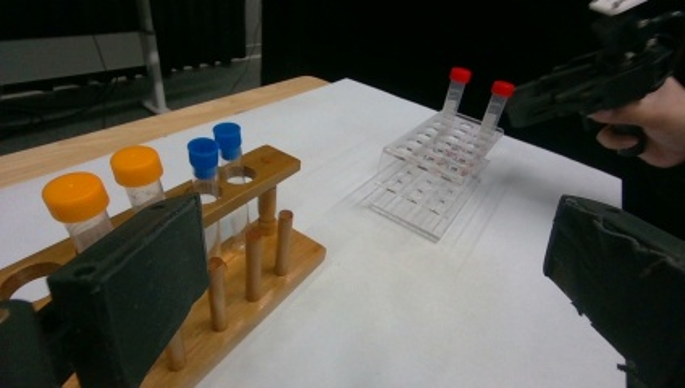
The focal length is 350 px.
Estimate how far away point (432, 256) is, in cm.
32.4
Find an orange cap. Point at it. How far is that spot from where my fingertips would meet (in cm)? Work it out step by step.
Where the fingertips would meet: pixel (372, 217), depth ≈ 11.4 cm
Orange cap: pixel (75, 194), depth ≈ 14.0 cm
Ahead = object depth - fingertip depth = 14.0 - 11.4 = 2.6 cm
Right of the fingertips ≈ -11.7 cm
Down from the fingertips ≈ -0.7 cm
Total distance = √(ahead² + right² + down²) = √(2.6² + (-11.7)² + (-0.7)²) = 12.0 cm
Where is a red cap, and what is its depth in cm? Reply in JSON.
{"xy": [503, 88], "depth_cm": 37.0}
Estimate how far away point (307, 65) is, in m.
1.507
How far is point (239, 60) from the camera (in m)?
2.602
